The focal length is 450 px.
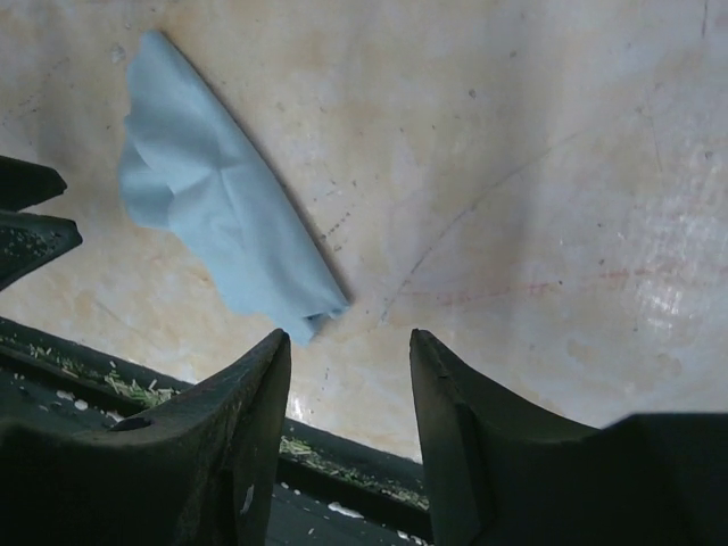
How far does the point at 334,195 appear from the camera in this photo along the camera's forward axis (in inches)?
7.13

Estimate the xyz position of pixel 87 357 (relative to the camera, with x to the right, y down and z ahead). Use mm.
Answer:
(-185, 54, 294)

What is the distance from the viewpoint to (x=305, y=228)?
188 millimetres

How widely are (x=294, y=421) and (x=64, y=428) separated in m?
0.19

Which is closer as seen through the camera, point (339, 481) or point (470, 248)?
point (470, 248)

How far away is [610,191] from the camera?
0.14 meters

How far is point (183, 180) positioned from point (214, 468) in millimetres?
156

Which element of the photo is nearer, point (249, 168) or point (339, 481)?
point (249, 168)

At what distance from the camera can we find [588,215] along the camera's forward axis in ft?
0.49

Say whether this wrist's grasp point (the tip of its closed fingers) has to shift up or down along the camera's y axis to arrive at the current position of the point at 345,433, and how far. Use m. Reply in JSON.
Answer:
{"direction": "down", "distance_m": 0.055}

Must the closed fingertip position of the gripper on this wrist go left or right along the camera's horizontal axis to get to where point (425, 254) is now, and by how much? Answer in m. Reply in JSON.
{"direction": "right", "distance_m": 0.028}

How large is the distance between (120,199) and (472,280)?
0.18 m

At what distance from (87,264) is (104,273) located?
0.01 metres

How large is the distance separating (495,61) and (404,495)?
7.91 inches

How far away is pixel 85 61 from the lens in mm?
211

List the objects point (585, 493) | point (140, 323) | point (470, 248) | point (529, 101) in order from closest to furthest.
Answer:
point (585, 493), point (529, 101), point (470, 248), point (140, 323)

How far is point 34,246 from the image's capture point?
184 mm

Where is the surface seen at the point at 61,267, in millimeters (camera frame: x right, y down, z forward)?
(-178, -5, 261)

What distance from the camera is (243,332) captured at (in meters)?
0.22

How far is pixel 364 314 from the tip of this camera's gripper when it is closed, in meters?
0.04

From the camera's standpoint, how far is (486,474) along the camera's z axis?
0.07m

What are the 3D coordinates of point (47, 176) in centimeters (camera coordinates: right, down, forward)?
(-15.9, -5.0, 22.2)

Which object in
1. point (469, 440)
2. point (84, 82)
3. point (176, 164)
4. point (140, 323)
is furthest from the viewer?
point (140, 323)

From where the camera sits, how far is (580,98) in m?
0.14

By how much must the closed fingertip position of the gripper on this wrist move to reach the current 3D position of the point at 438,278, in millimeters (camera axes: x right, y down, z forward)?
(33, -20, 25)

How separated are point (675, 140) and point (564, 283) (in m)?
0.06
